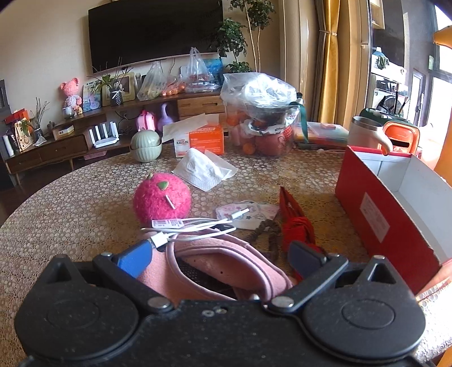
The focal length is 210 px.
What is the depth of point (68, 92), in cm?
140.7
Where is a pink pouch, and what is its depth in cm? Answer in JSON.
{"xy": [226, 258], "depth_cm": 20.5}
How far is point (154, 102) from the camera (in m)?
1.461
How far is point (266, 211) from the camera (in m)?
0.357
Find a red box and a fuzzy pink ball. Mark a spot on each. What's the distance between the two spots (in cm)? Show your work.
Red box: pixel (397, 204), depth ≈ 19.2 cm
Fuzzy pink ball: pixel (151, 205), depth ≈ 30.4 cm
Gap across the image ≈ 32.2 cm
Depth gap = 30.4 − 19.2 = 11.2 cm
Total distance = √(gap across the image² + depth gap²) = √(32.2² + 11.2²) = 34.1 cm
